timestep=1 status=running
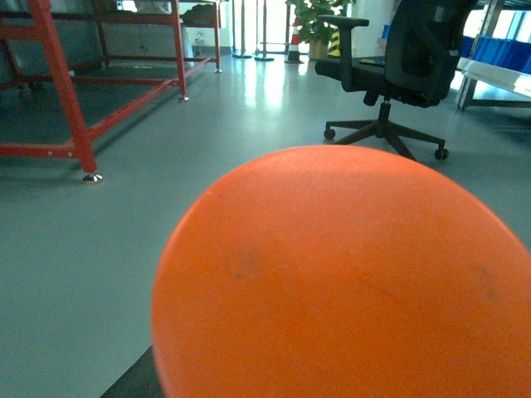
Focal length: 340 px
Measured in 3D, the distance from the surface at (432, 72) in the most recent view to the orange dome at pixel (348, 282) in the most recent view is 154 centimetres.
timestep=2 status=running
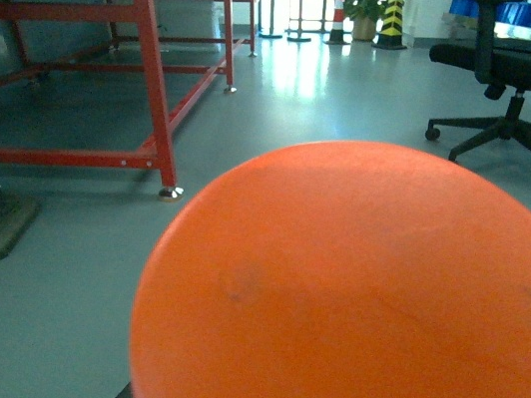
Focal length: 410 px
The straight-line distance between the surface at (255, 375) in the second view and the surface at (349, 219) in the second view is 4 centimetres.
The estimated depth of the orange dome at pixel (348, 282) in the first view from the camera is 7 centimetres.
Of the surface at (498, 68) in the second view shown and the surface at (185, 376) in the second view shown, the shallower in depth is the surface at (185, 376) in the second view shown.
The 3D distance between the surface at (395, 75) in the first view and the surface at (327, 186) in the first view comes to 144 centimetres.
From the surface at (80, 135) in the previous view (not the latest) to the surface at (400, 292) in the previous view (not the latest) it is 148 centimetres.
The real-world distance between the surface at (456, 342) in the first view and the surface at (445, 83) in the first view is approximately 158 centimetres.
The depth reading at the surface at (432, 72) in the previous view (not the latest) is 136 centimetres.
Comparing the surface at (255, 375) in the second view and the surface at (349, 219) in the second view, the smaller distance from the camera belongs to the surface at (255, 375) in the second view.
